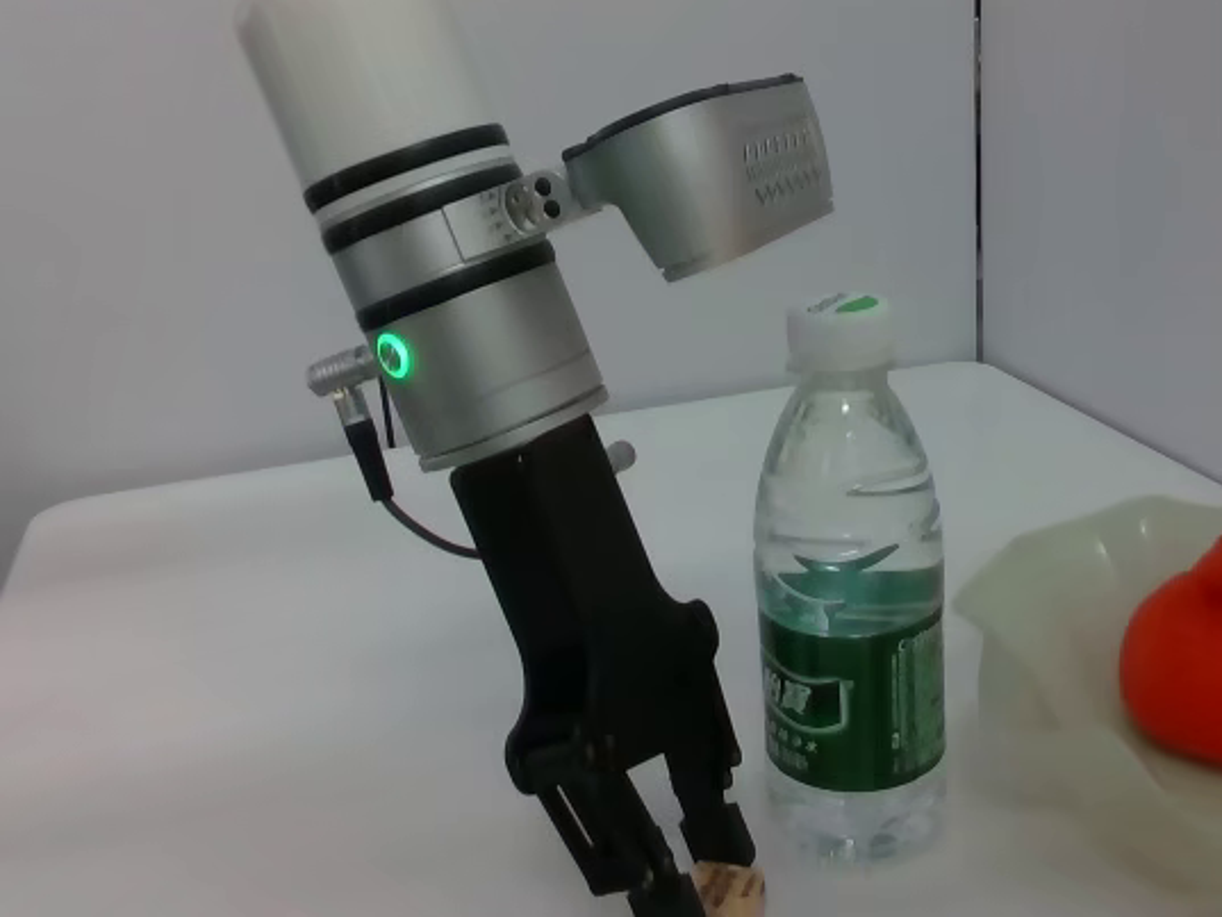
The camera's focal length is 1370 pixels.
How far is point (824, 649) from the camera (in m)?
0.415
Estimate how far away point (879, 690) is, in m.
0.418
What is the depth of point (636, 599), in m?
0.368
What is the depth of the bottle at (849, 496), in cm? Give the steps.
Physical size ≈ 17.9 cm
Opposite edges: (849, 294), (849, 861)
Size in the image = 861 - 294 = 567 px
Distance from the camera = focal length * physical size / size in the image = 1370 * 17.9 / 567 = 43.3 cm
